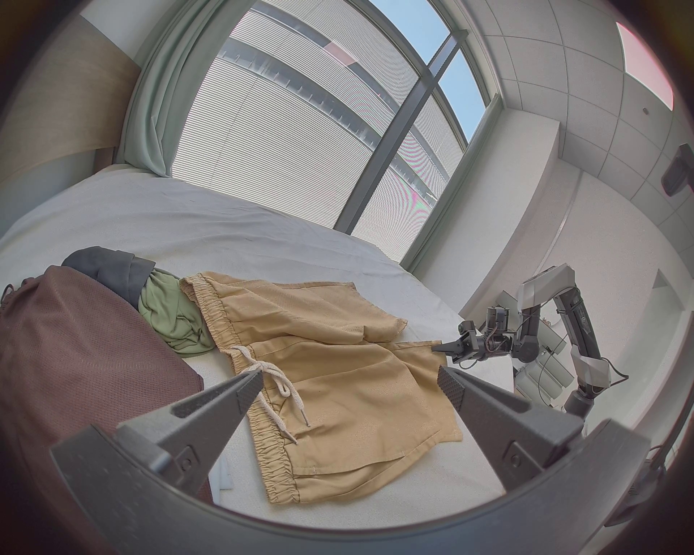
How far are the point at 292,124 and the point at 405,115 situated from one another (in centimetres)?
90.9

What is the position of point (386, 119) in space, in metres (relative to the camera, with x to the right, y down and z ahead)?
(0.318, -1.276, 1.206)

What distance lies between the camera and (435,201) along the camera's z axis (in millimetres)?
1929

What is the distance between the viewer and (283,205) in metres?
1.22

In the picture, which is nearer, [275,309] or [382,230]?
[275,309]

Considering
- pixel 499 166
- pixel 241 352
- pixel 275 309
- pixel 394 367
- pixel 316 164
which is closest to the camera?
pixel 241 352

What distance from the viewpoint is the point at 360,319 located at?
18.07 inches

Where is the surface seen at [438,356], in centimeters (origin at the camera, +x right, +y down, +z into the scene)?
(21.9, 18.6, 39.9)

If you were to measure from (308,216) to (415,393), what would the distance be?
4.488ft

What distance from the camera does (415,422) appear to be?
23.3 centimetres

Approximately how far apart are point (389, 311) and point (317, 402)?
419 millimetres

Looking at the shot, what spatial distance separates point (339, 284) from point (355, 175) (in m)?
1.19

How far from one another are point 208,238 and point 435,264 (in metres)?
2.15

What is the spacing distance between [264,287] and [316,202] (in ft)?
3.94

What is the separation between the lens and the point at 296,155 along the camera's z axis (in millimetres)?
1061

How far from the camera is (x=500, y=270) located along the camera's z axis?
1971mm

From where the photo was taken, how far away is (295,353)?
234mm

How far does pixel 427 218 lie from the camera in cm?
198.8

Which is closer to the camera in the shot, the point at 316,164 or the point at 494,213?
the point at 316,164

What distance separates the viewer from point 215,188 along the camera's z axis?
2.925 ft

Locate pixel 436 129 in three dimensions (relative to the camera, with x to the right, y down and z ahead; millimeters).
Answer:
(884, -1466, 1421)

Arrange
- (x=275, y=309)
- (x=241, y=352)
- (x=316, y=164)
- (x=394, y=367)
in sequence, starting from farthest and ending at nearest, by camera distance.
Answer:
(x=316, y=164) > (x=394, y=367) > (x=275, y=309) > (x=241, y=352)

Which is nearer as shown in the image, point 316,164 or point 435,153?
point 316,164
